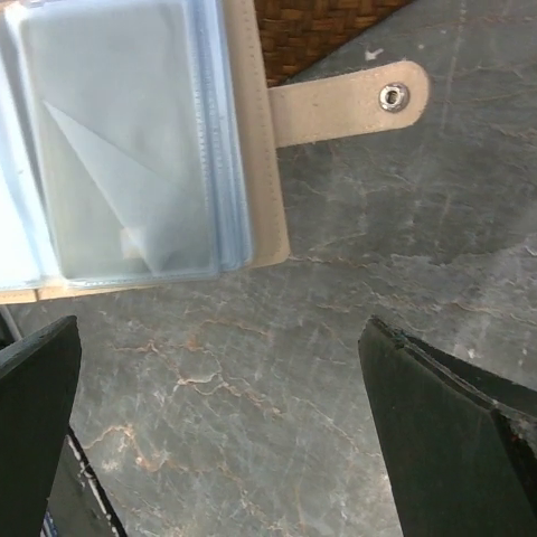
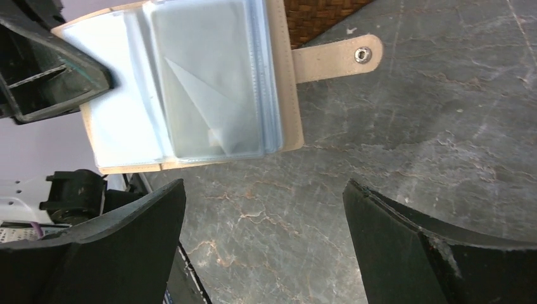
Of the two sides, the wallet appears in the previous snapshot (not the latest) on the left.
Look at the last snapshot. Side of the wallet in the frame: left.
